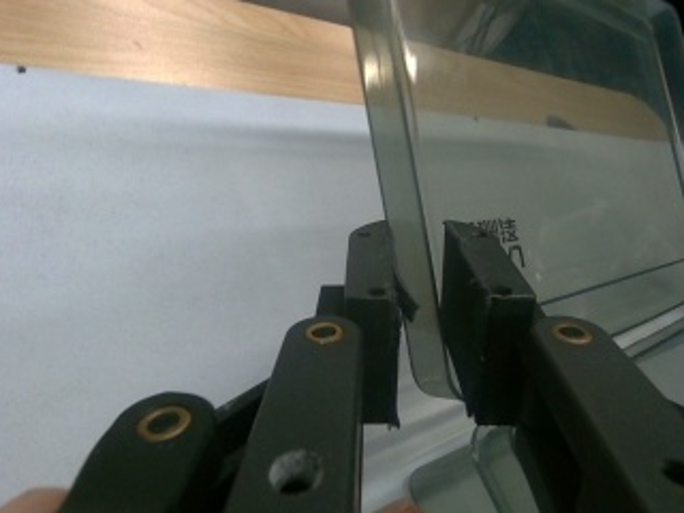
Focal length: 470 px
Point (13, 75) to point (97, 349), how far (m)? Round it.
0.09

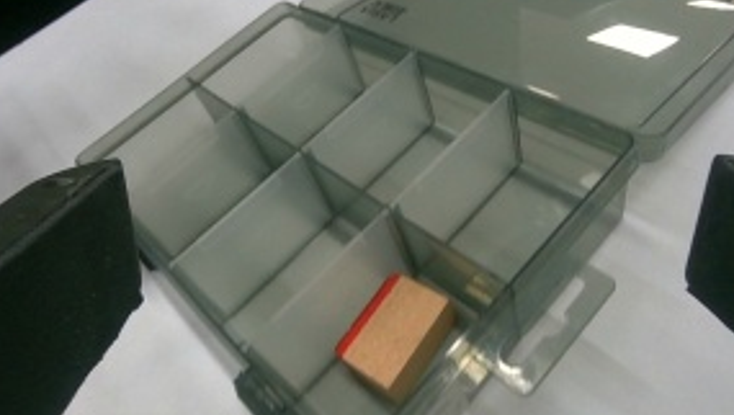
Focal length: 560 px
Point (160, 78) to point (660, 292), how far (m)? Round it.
0.31

